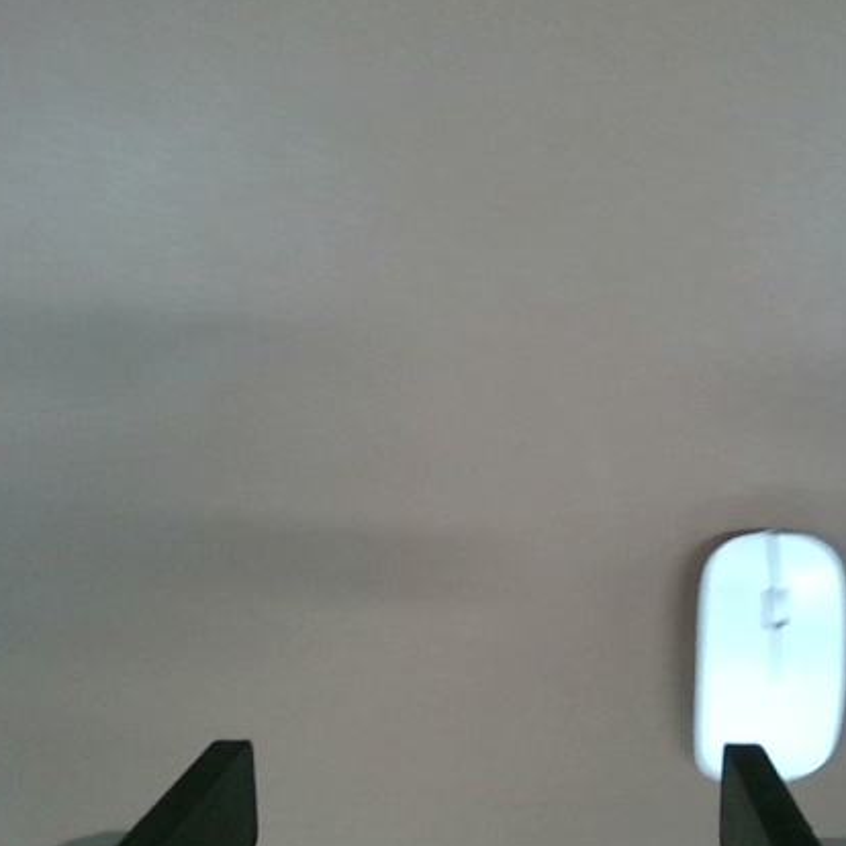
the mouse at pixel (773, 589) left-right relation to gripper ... right
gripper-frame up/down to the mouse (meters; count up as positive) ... 0.010
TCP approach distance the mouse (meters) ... 0.141
